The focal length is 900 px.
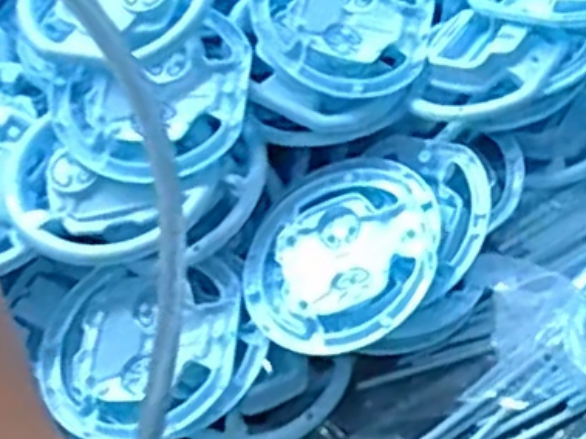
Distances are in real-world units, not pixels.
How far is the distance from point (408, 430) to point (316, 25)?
226 millimetres

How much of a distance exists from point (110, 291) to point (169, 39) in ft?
0.445

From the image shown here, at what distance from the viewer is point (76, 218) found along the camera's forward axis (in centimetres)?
48.3

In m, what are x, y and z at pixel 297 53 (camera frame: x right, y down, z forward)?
(0.003, -0.090, 0.491)

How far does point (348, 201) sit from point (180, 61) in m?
0.118

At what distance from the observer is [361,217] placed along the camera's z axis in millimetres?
487

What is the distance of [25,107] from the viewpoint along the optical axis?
54.0cm

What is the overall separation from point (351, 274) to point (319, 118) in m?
0.092

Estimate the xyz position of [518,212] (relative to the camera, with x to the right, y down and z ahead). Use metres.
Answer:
(0.133, -0.003, 0.518)

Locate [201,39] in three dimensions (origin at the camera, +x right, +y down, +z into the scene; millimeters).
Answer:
(-48, -98, 502)

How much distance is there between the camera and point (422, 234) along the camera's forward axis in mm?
461

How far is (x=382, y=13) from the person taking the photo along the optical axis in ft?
1.679

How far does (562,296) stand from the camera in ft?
1.601

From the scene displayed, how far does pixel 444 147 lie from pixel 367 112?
48mm

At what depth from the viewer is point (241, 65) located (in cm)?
49.3

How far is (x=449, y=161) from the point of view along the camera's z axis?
1.629 feet

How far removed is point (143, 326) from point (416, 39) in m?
0.215

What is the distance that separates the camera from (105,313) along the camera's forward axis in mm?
499
